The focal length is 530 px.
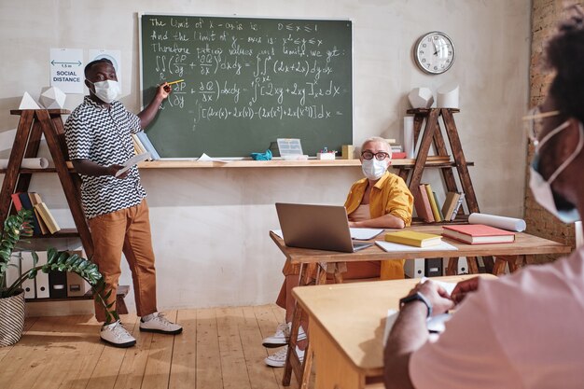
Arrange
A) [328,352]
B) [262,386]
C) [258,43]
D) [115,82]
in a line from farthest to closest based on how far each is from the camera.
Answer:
[258,43]
[115,82]
[262,386]
[328,352]

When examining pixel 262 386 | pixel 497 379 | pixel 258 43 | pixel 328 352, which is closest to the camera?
pixel 497 379

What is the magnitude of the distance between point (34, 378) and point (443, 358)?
252 cm

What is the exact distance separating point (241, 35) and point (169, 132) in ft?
2.80

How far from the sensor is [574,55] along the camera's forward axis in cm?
77

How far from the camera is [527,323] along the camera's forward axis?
2.34 feet

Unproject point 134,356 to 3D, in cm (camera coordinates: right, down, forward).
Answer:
(-88, 91, 297)

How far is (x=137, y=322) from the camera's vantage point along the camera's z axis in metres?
3.55

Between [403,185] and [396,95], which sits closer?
[403,185]

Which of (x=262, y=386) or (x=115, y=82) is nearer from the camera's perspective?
(x=262, y=386)

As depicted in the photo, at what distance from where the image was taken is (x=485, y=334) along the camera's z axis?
76cm

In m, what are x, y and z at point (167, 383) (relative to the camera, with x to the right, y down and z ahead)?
(-0.61, 0.93, 2.62)

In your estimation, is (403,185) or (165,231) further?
(165,231)

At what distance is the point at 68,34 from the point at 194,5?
87 cm

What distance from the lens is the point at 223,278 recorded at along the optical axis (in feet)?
12.8

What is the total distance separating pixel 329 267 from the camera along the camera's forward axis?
221 cm

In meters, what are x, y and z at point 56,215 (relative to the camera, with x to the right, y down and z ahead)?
(-1.64, 0.15, 3.69)

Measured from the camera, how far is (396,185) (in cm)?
295

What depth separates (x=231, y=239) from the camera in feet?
12.8

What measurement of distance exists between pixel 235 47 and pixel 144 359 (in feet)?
7.08

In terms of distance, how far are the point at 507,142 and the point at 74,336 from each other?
344cm

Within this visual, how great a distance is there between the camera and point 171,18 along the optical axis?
3658 mm

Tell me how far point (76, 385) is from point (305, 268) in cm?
126
